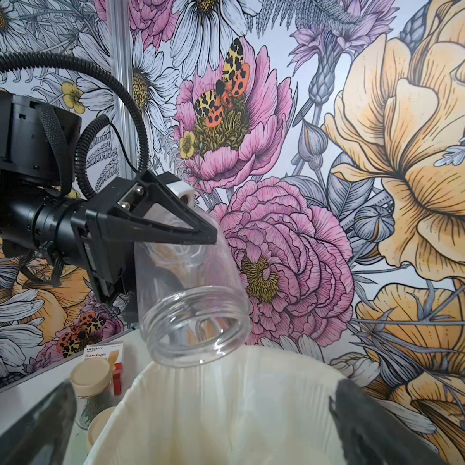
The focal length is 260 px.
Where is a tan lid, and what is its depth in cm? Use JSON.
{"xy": [91, 376], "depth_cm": 53.3}
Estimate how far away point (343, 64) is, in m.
0.368
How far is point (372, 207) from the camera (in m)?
0.373
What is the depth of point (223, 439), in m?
0.344
